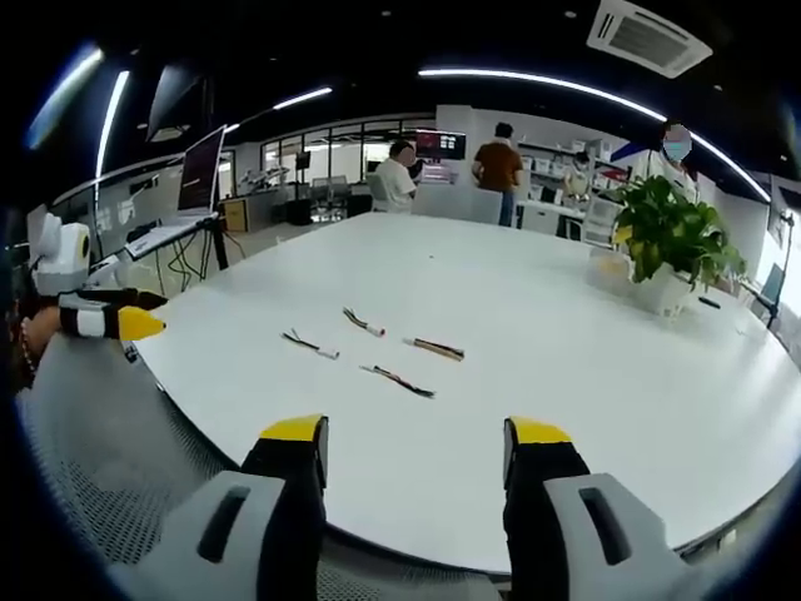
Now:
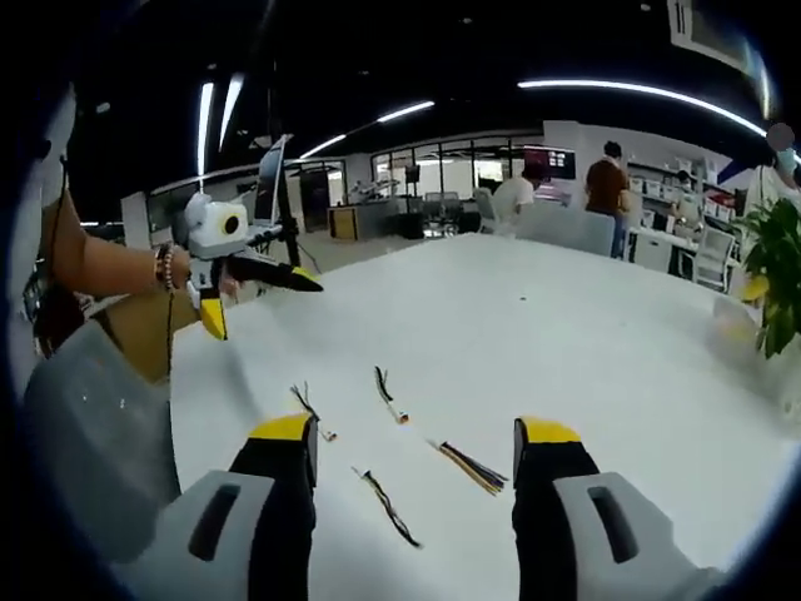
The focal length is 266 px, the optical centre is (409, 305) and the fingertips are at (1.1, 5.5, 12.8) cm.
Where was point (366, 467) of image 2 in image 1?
[372, 364]
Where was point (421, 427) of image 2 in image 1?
[395, 335]
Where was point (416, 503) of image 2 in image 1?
[416, 375]
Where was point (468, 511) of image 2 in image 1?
[451, 371]
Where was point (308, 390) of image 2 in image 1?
[297, 333]
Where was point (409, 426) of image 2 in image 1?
[386, 337]
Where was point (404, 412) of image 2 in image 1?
[382, 327]
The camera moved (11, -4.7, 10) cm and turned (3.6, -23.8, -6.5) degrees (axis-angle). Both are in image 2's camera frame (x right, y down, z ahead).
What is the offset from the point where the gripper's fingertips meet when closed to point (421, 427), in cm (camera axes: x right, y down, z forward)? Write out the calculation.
Match in image 1: (395, 335)
Lens distortion: small
Corrected for the turn = (395, 335) rotated by (-3.6, 23.8, 6.5) degrees = (505, 360)
Disparity in x = 505 - 421 = 84 px
Pixels from centre = 505 - 409 = 96 px
Depth = (focal length × move right - pixels from centre × move ahead) / disparity = (266 × 11 - 96 × 10) / 84 = (2926 - 960) / 84 = 1966 / 84 = 23.4 cm
Right of the camera ≈ 1.1 cm
Down from the camera ≈ 11.7 cm
From the fingertips = (right, down, depth) - fingertips = (1.1, 11.7, 23.4) - (1.1, 5.5, 12.8) = (0.0, 6.2, 10.6) cm
Between the fingers? no
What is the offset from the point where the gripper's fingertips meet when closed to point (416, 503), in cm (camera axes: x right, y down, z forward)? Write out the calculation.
Match in image 1: (416, 375)
Lens distortion: large, but it mostly cancels out here
Corrected for the turn = (416, 375) rotated by (-3.6, 23.8, 6.5) degrees = (525, 409)
Disparity in x = 525 - 416 = 109 px
Pixels from centre = 525 - 409 = 116 px
Depth = (focal length × move right - pixels from centre × move ahead) / disparity = (266 × 11 - 116 × 10) / 109 = (2926 - 1160) / 109 = 1766 / 109 = 16.2 cm
Right of the camera ≈ 0.5 cm
Down from the camera ≈ 15.2 cm
From the fingertips = (right, down, depth) - fingertips = (0.5, 15.2, 16.2) - (1.1, 5.5, 12.8) = (-0.6, 9.7, 3.4) cm
Between the fingers? no
